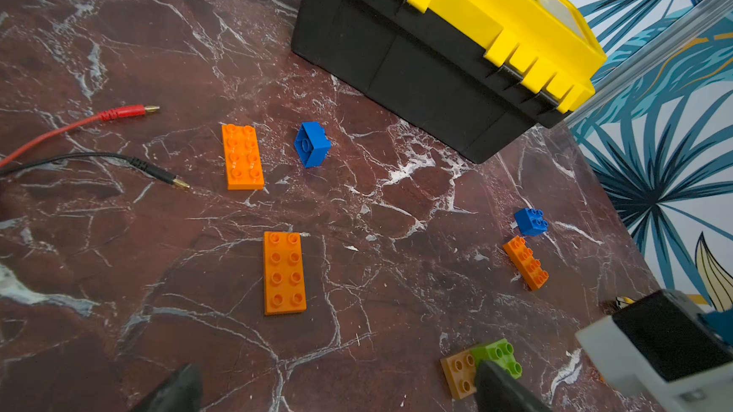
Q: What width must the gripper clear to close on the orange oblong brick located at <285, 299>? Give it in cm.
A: 3.1 centimetres
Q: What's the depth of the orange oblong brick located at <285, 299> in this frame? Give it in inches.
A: 8.9 inches
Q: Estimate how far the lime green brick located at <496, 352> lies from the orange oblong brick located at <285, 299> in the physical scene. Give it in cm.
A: 20.1 centimetres
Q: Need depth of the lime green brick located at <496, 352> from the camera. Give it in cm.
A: 26.4 centimetres
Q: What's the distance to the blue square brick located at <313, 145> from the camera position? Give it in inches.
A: 11.1 inches
